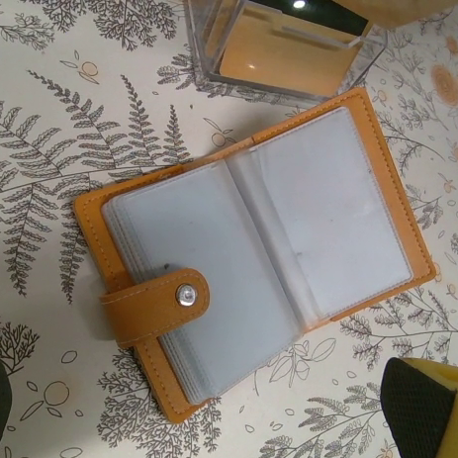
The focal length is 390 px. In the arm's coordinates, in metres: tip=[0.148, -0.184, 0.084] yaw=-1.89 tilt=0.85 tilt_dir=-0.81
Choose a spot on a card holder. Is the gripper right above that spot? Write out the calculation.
Card holder: at (138, 320)
Spot straight below the gripper: (109, 366)
Error right in the picture ≈ 0.006 m
Error up in the picture ≈ 0.018 m
Picture right, in the arm's axes = (cos(yaw), sin(yaw)) = (cos(-1.89), sin(-1.89)) = (-0.314, -0.949)
Picture up, in the arm's axes = (-sin(yaw), cos(yaw)) = (0.949, -0.314)
Move = error right × picture right + error up × picture up = 0.006 × (-0.314, -0.949) + 0.018 × (0.949, -0.314) = (0.015, -0.011) m
New position = tip + move = (0.148, -0.184) + (0.015, -0.011) = (0.163, -0.195) m
Length of the move = √(0.015² + (-0.011)²) = 0.019 m
Lined up (within 0.02 m)? 0.019 < 0.02, so yes
